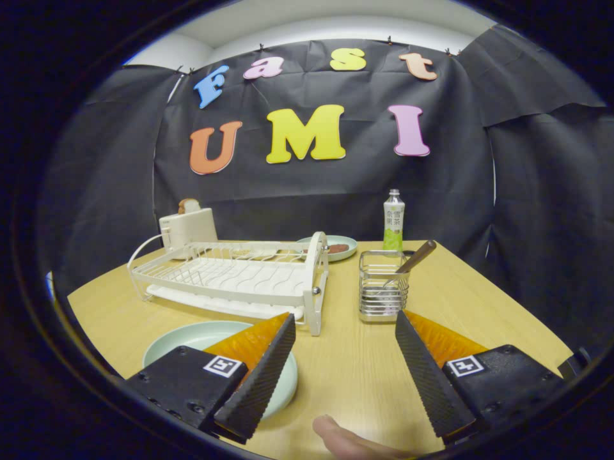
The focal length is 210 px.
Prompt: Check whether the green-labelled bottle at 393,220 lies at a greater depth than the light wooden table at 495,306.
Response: Yes.

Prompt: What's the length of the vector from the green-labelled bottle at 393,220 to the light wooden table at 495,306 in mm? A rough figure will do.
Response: 362 mm.

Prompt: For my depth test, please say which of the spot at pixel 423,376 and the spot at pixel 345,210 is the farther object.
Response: The spot at pixel 345,210.

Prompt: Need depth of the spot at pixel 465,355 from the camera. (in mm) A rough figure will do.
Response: 59 mm.

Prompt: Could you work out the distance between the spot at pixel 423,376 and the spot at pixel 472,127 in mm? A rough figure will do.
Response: 1109 mm.

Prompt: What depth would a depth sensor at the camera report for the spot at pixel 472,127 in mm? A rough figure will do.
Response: 613 mm.

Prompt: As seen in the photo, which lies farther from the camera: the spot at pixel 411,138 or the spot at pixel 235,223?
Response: The spot at pixel 235,223.

